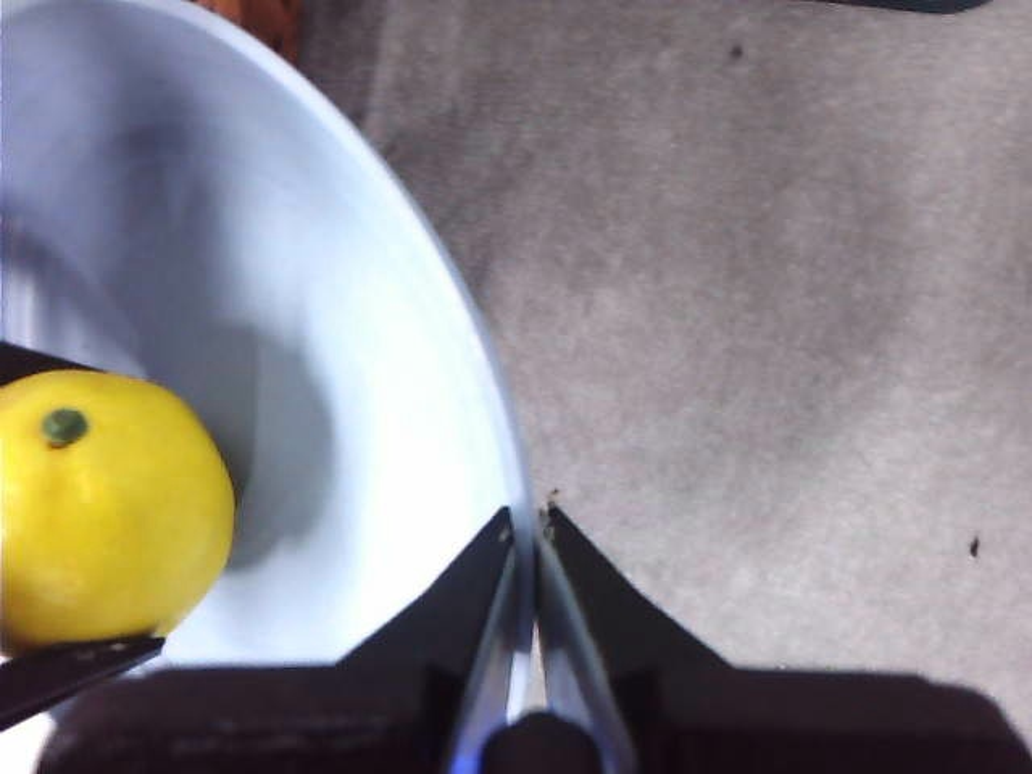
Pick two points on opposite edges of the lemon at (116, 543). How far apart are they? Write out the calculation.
Actual span ≈ 6.0 cm
Endpoints: (116, 376), (116, 636)
Span in the image = 636 - 376 = 260 px
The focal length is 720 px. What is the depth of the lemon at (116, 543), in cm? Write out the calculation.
Depth = focal length * actual span / span in the image = 720 * 6.0 / 260 = 16.6 cm
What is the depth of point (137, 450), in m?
0.167
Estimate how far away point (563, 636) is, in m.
0.099
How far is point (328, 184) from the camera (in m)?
0.148
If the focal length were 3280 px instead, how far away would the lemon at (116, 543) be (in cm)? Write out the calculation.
Depth = focal length * actual span / span in the image = 3280 * 6.0 / 260 = 75.7 cm
